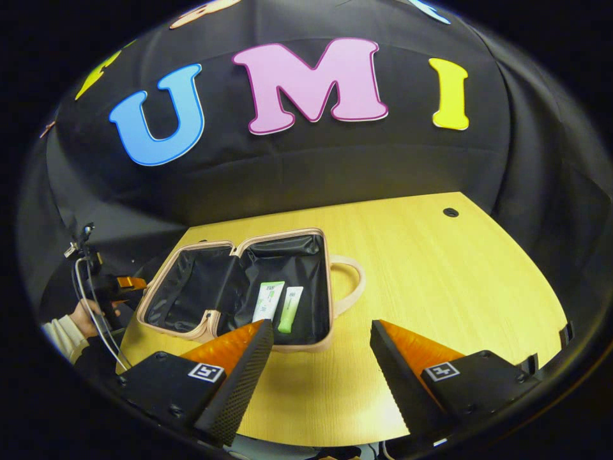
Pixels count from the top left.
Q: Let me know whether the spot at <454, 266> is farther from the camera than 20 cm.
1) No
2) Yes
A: 2
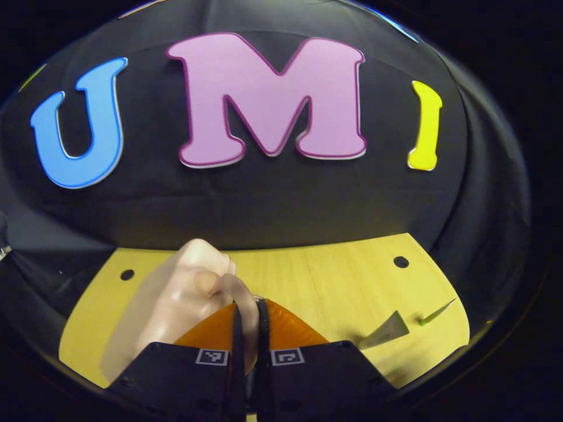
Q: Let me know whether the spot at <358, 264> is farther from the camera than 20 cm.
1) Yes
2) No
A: 1
